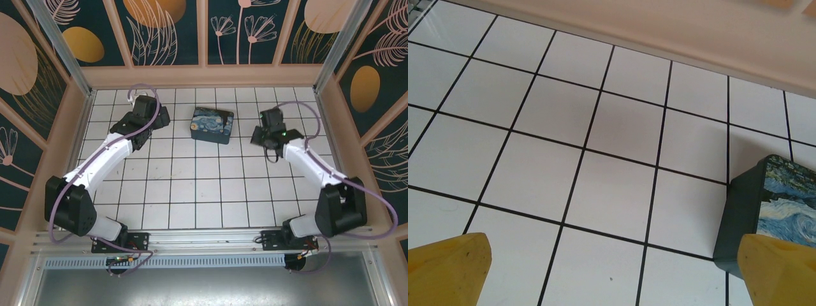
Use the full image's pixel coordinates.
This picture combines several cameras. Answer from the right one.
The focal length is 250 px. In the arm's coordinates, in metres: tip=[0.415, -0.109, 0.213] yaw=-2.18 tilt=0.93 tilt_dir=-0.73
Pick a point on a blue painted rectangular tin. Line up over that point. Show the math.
Blue painted rectangular tin: at (784, 191)
Going straight down, the gripper lands at: (582, 267)
Offset right in the picture ≈ 0.200 m
Offset up in the picture ≈ 0.071 m
Picture right, in the arm's axes = (cos(yaw), sin(yaw)) = (cos(-2.18), sin(-2.18)) = (-0.572, -0.820)
Picture up, in the arm's axes = (-sin(yaw), cos(yaw)) = (0.820, -0.572)
Move = offset right * picture right + offset up * picture up = 0.200 * (-0.572, -0.820) + 0.071 * (0.820, -0.572) = (-0.056, -0.205) m
Goal = tip + move = (0.415, -0.109) + (-0.056, -0.205) = (0.359, -0.314) m
Distance to move = sqrt((-0.056)^2 + (-0.205)^2) = 0.213 m
Already lined up (within 0.02 m)? 0.213 >= 0.02, so no
